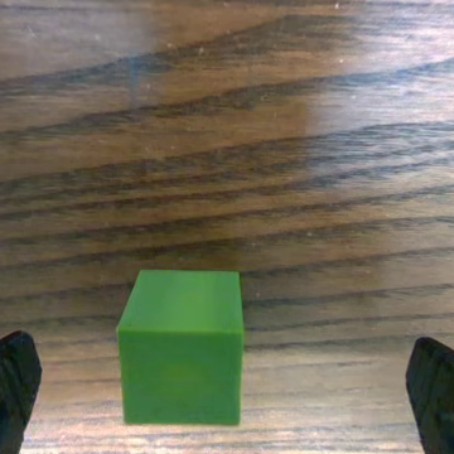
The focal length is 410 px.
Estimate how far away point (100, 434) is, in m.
0.129
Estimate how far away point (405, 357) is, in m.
0.119
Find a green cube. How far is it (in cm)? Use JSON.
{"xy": [182, 347], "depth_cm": 8.4}
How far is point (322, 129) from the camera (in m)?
0.095
